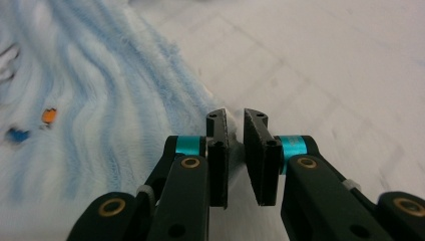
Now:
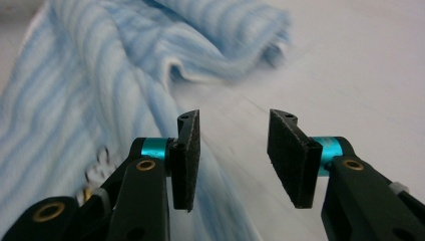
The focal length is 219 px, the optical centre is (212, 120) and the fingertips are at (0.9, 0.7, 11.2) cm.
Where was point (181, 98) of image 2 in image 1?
[144, 14]
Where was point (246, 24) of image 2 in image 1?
out of view
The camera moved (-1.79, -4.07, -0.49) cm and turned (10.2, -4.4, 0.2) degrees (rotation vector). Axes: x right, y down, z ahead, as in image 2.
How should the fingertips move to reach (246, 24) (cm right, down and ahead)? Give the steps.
Same point in image 1: out of view, so can't triangulate
Depth ≈ 19.9 cm
Right of the camera = (x − centre x) × depth / focal length = (246 − 212) × 19.9 / 219 = 3.1 cm
Down from the camera = (y − centre y) × depth / focal length = (24 − 120) × 19.9 / 219 = -8.7 cm
From the fingertips = (right, down, depth) − fingertips = (3.1, -8.7, 19.9) − (0.9, 0.7, 11.2) = (2.2, -9.4, 8.7) cm
If I closed now, would that point be between the fingertips? no
